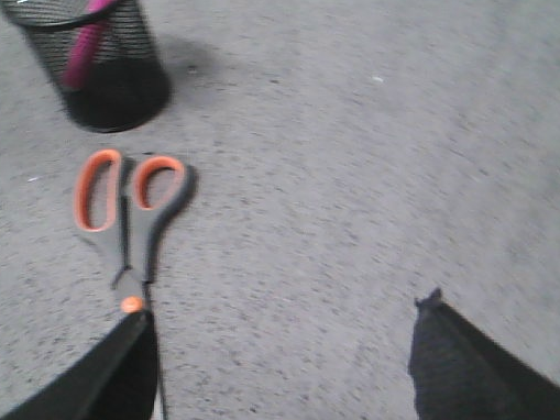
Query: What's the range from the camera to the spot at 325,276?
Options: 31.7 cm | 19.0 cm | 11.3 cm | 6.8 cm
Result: 31.7 cm
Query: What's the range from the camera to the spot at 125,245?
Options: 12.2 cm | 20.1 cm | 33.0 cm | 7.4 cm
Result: 33.0 cm
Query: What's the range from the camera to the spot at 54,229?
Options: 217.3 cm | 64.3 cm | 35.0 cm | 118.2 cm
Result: 35.0 cm
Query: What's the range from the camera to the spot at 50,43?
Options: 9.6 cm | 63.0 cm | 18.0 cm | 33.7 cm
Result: 33.7 cm
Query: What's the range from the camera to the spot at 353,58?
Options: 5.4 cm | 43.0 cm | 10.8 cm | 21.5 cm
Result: 43.0 cm
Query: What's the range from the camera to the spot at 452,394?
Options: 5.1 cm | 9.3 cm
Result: 9.3 cm
